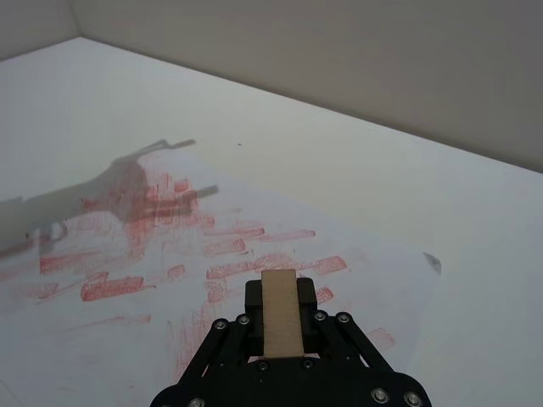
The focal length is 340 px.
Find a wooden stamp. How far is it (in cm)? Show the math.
Position in the image: (280, 319)
Edge pixels: (263, 314), (299, 312)
Size in the image = sqrt((299 - 263)^2 + (314 - 312)^2) = 36 px
True size: about 1.6 cm
Depth = focal length * true size / size in the image = 340 * 1.6 / 36 = 15.1 cm
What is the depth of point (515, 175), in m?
0.28
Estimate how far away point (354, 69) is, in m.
0.35
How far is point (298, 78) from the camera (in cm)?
39.9
